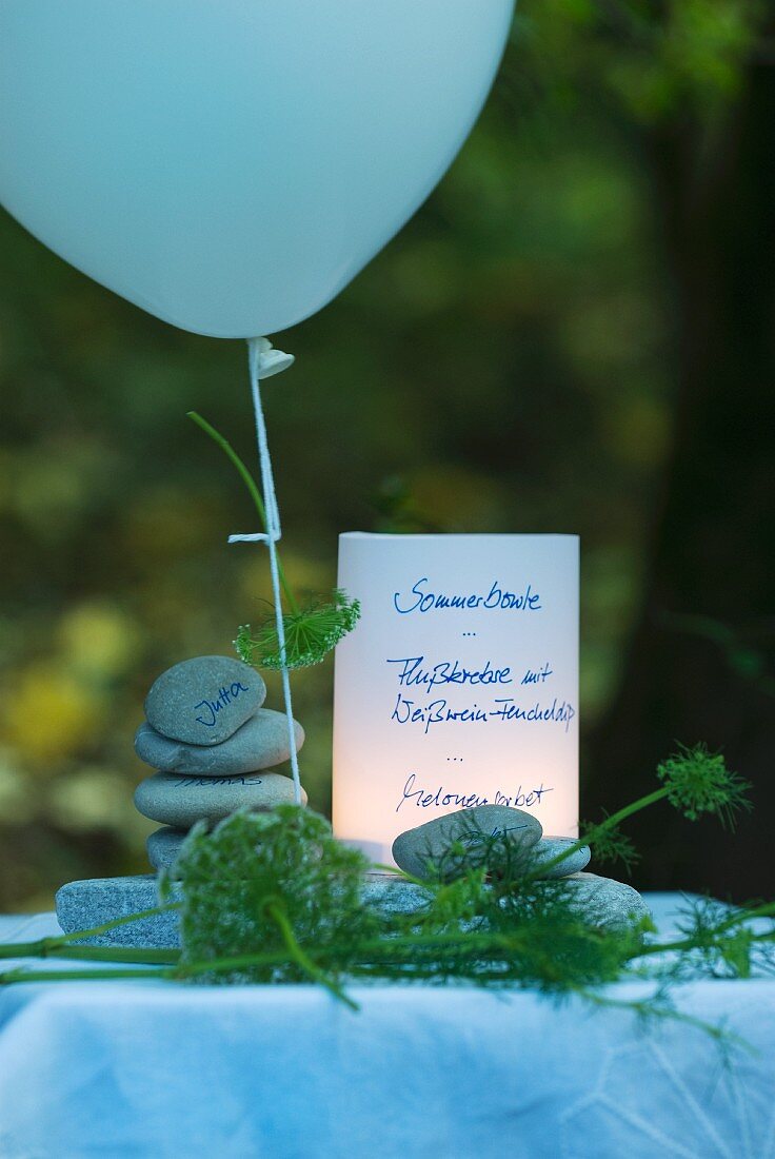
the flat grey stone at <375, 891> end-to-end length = 317mm
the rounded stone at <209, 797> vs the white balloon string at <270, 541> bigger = The white balloon string
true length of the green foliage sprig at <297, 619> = 156mm
